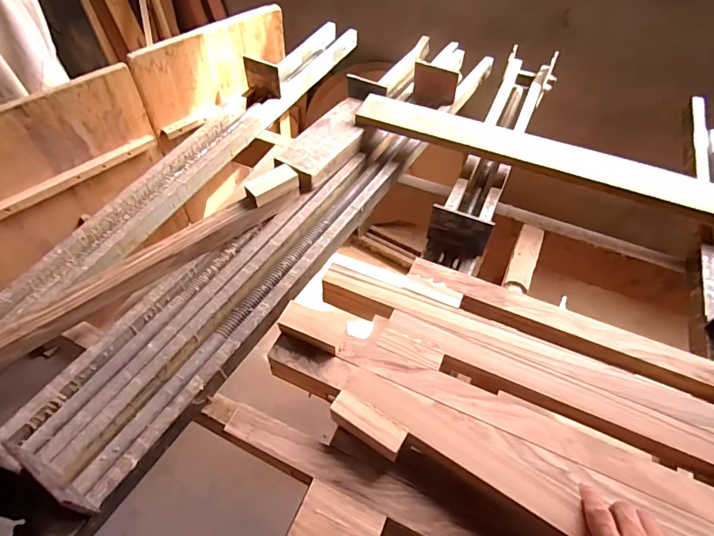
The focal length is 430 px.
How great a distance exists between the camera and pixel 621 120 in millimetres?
1600

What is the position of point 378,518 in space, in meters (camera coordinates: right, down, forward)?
(0.026, 0.305, 0.523)

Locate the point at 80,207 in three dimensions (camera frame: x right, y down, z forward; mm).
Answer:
(-734, -160, 1120)

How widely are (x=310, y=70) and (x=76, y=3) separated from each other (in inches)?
43.11

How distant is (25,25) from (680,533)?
1.549 metres

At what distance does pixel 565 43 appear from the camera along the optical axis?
147.4 cm

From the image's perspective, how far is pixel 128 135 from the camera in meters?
1.089

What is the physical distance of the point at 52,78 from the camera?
107.0cm

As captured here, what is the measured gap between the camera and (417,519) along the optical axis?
0.520m

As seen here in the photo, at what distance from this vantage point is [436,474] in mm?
560

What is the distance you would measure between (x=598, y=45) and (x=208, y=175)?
1.372 m

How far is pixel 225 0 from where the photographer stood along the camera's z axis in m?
1.828

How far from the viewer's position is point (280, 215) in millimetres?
911

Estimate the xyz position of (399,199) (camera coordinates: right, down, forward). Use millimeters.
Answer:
(201, -323, 2006)

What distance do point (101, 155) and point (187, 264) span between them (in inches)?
19.53

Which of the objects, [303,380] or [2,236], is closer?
[303,380]

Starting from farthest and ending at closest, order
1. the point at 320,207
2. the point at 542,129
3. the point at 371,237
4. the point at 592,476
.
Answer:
the point at 371,237, the point at 542,129, the point at 320,207, the point at 592,476

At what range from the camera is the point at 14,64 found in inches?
38.69

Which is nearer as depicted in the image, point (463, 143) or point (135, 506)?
point (463, 143)

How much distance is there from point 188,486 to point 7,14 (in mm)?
1384

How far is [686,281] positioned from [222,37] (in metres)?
1.244

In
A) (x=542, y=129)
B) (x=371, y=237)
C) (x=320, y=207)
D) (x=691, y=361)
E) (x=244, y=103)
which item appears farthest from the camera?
(x=371, y=237)

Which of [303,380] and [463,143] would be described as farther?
[463,143]
